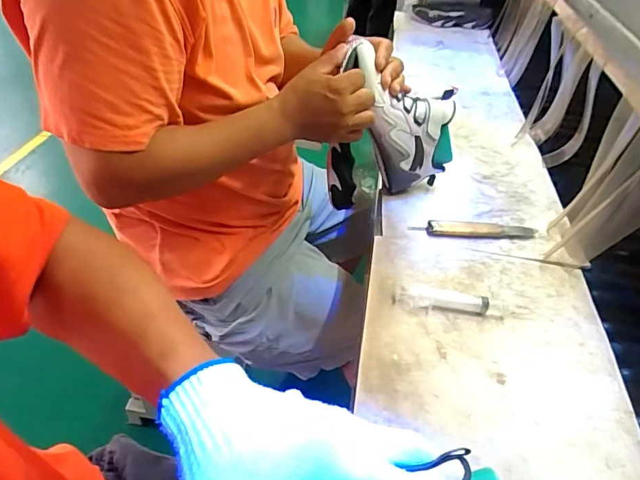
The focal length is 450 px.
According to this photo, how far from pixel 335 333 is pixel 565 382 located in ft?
1.21

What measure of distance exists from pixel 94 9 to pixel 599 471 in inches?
25.60

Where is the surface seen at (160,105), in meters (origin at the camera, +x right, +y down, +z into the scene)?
(-0.176, -0.147, 0.504)

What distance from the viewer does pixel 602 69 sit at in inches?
28.49

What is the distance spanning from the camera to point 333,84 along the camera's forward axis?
56.8 centimetres

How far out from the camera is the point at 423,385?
0.48m

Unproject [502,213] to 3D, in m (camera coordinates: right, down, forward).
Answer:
(0.298, -0.042, 0.737)

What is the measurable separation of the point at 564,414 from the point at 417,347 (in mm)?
164

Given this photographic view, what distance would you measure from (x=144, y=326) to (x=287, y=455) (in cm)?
14.1

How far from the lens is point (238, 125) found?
0.55m

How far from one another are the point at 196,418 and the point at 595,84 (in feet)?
2.69

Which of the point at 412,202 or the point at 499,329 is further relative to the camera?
the point at 412,202

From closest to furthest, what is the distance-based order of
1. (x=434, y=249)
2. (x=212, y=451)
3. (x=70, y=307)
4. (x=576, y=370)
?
(x=212, y=451) → (x=70, y=307) → (x=576, y=370) → (x=434, y=249)

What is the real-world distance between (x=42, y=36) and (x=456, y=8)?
4.621 feet

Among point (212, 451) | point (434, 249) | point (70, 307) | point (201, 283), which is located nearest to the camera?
point (212, 451)

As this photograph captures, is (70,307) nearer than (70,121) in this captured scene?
Yes

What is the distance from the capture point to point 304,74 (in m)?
0.59

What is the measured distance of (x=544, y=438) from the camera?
439 mm

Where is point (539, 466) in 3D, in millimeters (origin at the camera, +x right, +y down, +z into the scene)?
(210, 218, 419)

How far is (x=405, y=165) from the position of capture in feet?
2.27

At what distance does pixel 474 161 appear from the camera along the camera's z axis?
854mm

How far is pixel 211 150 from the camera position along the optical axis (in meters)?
0.53

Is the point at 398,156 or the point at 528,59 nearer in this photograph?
the point at 398,156
